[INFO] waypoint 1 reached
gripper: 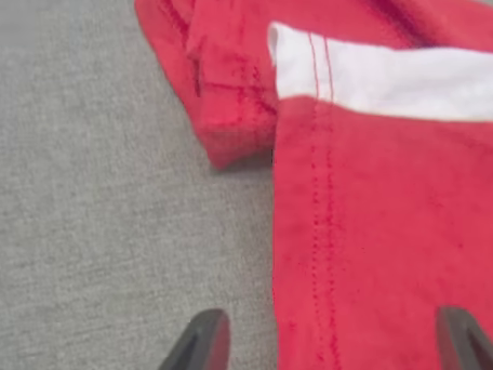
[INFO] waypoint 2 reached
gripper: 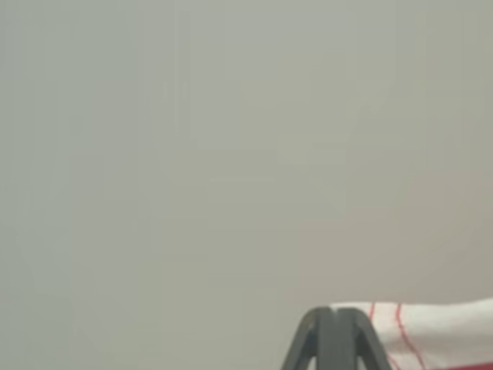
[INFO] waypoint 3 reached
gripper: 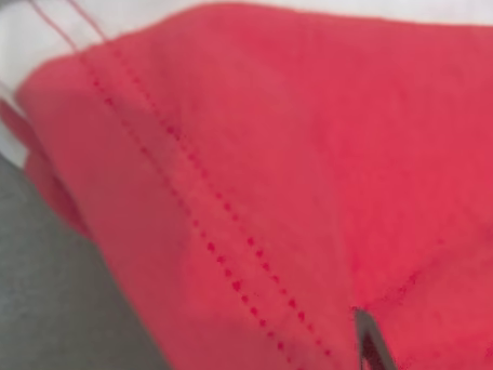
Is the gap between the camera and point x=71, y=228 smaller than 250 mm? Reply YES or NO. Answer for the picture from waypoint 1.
YES.
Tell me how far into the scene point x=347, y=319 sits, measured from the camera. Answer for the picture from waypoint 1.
I'd say 142 mm.
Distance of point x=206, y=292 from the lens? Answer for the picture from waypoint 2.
I'd estimate 326 mm.
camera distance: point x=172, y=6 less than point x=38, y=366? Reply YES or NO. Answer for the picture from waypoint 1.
NO.
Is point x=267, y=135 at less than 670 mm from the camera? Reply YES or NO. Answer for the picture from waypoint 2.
YES.
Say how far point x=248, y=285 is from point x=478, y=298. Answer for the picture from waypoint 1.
~71 mm
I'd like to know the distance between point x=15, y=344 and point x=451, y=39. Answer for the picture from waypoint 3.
I get 125 mm.
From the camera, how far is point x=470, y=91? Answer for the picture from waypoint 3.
Its depth is about 139 mm.
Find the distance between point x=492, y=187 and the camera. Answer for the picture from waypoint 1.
Somewhere near 156 mm.
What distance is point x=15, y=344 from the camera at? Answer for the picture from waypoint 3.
About 110 mm.
